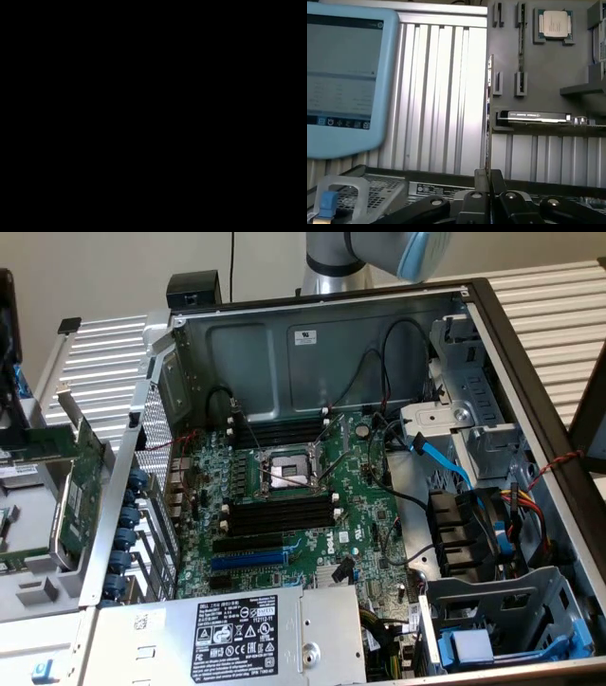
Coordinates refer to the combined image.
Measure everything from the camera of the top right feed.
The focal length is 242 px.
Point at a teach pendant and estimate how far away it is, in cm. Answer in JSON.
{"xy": [328, 84], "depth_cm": 35.1}
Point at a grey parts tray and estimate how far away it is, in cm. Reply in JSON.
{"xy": [543, 77], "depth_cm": 37.7}
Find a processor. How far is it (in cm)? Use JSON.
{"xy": [554, 24], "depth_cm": 37.1}
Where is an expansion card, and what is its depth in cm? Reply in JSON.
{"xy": [561, 118], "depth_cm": 29.5}
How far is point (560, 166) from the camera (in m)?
0.372
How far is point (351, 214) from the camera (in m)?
0.230
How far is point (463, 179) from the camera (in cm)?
35.7
